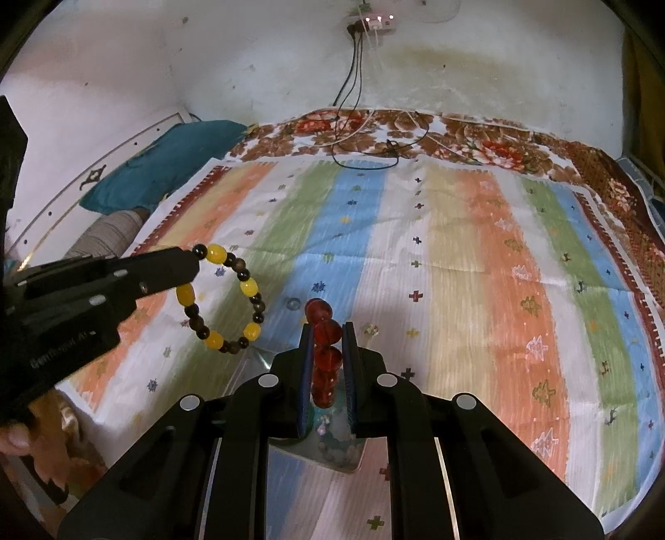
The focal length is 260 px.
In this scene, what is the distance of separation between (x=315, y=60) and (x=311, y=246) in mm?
800

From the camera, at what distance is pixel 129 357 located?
0.302 metres

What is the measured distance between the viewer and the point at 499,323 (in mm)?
285

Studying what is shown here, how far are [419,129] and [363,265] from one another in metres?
0.620

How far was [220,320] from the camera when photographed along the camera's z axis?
13.69 inches

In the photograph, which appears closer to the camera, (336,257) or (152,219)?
(336,257)

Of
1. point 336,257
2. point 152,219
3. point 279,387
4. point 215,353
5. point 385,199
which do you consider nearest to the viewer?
point 279,387

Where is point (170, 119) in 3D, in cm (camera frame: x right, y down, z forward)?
(-77.2, -73.0, 87.9)

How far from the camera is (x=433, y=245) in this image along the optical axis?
1.305 feet

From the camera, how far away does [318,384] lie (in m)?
0.120

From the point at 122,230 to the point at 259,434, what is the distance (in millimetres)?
744

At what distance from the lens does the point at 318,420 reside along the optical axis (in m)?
0.236

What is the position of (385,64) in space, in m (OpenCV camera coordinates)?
(0.190, -0.732, 0.670)

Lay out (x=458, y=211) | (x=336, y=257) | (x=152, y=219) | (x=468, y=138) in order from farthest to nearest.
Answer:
(x=468, y=138) → (x=152, y=219) → (x=458, y=211) → (x=336, y=257)

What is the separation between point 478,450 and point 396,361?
0.243m

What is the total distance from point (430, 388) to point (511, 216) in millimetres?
413

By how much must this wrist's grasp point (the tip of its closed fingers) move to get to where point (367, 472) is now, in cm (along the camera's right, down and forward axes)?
(3.4, 16.0, 6.2)

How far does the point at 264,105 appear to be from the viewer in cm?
89.3

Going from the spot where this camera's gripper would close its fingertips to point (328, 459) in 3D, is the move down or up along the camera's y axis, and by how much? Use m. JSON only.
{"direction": "down", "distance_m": 0.152}

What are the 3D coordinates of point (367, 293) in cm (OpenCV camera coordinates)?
(5.0, 3.1, 35.2)

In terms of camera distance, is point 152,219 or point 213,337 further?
point 152,219

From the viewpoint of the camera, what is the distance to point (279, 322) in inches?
13.38

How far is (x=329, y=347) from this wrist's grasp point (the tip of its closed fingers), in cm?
1.1

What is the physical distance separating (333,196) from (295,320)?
0.314 meters

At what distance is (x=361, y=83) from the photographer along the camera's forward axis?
74.8 cm

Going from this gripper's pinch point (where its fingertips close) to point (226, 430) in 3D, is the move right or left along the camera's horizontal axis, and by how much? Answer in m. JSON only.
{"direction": "left", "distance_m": 0.029}

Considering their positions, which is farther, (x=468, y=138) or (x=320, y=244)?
(x=468, y=138)
